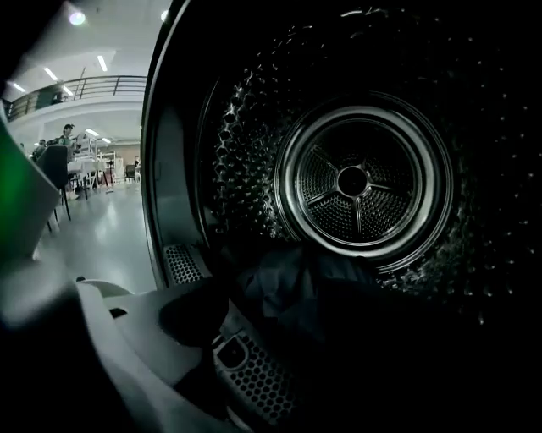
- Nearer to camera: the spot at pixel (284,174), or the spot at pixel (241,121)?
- The spot at pixel (241,121).
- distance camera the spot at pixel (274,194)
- About 0.526 m.
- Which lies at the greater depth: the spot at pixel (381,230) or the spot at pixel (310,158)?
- The spot at pixel (310,158).
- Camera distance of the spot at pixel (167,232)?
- About 0.178 m.
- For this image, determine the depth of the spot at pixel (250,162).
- About 0.427 m.
